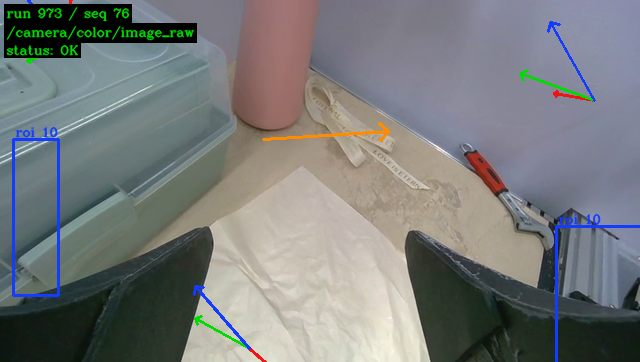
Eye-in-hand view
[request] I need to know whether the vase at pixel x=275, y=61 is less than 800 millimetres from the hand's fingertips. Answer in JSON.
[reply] {"value": true}
